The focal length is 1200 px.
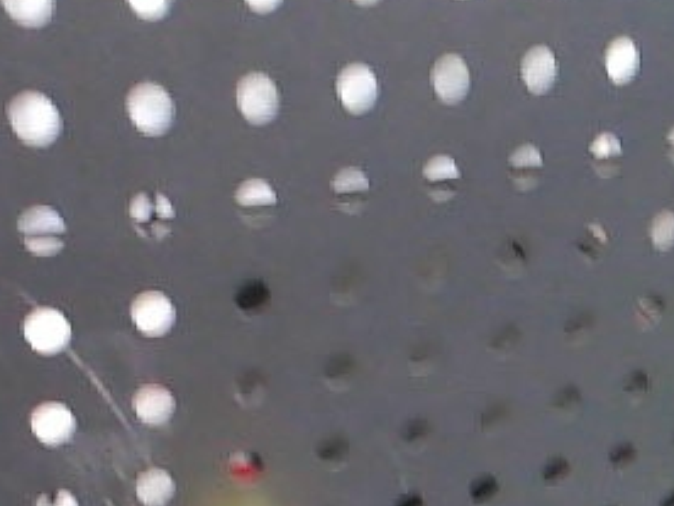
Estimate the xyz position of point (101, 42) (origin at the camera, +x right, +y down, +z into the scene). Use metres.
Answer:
(-0.032, -0.028, 0.162)

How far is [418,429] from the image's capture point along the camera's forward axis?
0.696 feet

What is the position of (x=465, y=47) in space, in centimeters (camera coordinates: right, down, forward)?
(2.0, -3.2, 18.7)

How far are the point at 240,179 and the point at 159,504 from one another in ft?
0.18

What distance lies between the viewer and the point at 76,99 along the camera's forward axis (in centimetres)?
16.4

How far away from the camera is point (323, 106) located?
0.593 ft

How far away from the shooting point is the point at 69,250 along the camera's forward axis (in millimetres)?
171

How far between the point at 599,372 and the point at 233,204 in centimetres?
8.5

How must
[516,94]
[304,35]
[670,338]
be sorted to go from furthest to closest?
[670,338] > [516,94] > [304,35]

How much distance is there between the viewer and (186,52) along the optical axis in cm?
16.8

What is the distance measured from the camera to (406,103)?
0.612 ft

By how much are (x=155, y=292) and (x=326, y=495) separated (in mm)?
53

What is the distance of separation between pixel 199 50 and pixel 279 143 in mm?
19

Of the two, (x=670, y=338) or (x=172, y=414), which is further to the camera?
(x=670, y=338)

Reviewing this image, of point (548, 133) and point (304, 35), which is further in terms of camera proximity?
point (548, 133)

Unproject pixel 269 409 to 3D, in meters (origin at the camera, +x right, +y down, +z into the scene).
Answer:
(-0.011, 0.026, 0.196)

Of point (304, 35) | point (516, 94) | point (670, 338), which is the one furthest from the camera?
point (670, 338)

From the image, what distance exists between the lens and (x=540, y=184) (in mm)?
204

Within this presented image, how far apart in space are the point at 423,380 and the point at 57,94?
8.3 centimetres

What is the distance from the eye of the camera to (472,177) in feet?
0.65

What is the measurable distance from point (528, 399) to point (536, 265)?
2.7cm

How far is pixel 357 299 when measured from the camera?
0.20 meters
